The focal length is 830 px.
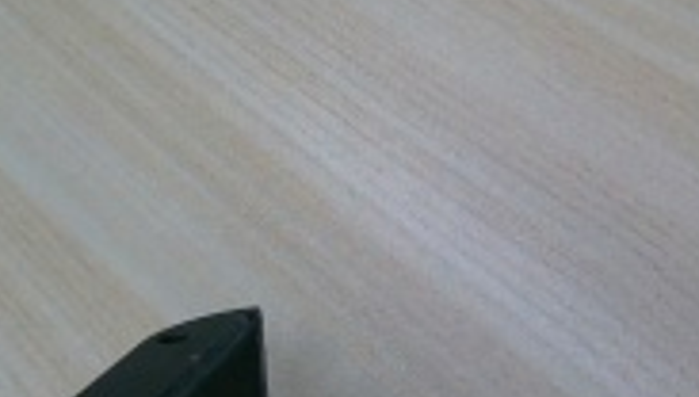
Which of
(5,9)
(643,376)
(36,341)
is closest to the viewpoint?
(643,376)

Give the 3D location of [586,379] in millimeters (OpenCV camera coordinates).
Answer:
(30, 23, 103)

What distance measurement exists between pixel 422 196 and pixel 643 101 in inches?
1.50

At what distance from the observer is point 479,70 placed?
135mm

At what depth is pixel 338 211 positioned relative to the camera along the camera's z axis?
12.5 cm

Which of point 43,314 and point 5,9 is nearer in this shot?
point 43,314

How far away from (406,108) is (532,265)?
0.034 metres

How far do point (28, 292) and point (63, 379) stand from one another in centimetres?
1.6

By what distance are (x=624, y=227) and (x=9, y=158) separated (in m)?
0.094

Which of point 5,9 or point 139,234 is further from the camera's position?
point 5,9

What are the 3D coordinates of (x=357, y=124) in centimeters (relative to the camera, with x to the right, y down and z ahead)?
(0.2, -1.1, 13.3)

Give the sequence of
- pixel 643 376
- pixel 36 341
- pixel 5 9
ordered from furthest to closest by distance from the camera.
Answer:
1. pixel 5 9
2. pixel 36 341
3. pixel 643 376

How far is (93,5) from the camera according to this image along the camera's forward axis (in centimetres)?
15.8

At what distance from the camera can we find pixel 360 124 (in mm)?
133

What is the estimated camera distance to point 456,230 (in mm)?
119

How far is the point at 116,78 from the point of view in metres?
0.147

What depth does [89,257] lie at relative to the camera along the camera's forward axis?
5.03 inches

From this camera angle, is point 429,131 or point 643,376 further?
point 429,131

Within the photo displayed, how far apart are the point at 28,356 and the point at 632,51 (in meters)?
0.099

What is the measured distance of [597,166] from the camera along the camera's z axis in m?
0.121

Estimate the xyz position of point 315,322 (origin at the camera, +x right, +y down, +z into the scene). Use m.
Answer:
(-0.004, 0.017, 0.115)

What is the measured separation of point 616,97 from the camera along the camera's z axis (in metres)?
0.127
